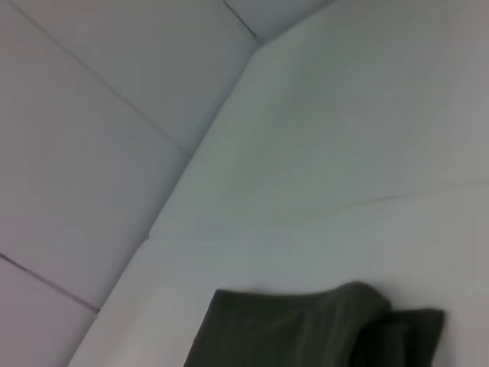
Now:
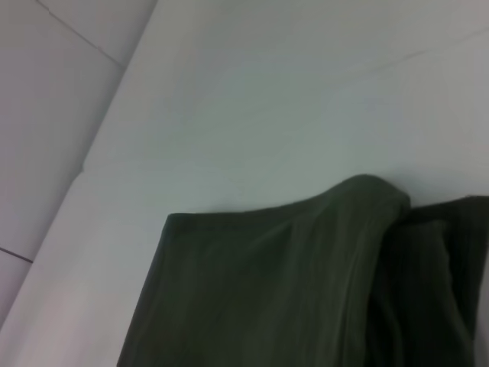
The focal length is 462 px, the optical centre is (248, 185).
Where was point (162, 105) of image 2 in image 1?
[219, 193]
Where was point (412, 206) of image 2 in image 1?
[391, 309]
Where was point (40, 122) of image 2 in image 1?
[120, 195]
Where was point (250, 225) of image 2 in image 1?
[276, 306]
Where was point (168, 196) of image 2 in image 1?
[216, 272]
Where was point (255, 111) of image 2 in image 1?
[291, 212]
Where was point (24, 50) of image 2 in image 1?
[115, 137]
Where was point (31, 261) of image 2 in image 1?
[98, 309]
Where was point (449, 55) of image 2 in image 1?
[430, 198]
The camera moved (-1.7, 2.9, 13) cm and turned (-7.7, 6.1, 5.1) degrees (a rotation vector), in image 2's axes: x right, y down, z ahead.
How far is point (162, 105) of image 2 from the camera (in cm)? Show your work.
In image 1: (219, 193)
Lens distortion: small
With the camera's turn undone = (219, 193) rotated by (7.7, -6.1, -5.1) degrees = (167, 135)
Shift in y = 135 - 105 = 30 px
Pixels from centre = 135 - 185 = -50 px
Depth = (focal length * move down - pixels from centre * move ahead) / shift = (462 * 2.9 - (-50) * 13) / 30 = (1339.8 - (-650)) / 30 = 1989.8 / 30 = 66.3 cm
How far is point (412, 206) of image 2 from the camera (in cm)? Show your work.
In image 1: (391, 309)
Lens distortion: small
With the camera's turn undone = (391, 309) rotated by (7.7, -6.1, -5.1) degrees = (343, 232)
Shift in x = 343 - 412 = -69 px
Pixels from centre = 343 - 248 = 95 px
Depth = (focal length * move right - pixels from centre * move ahead) / shift = (462 * (-1.7) - 95 * 13) / (-69) = (-785.4 - 1235) / (-69) = -2020.4 / (-69) = 29.3 cm
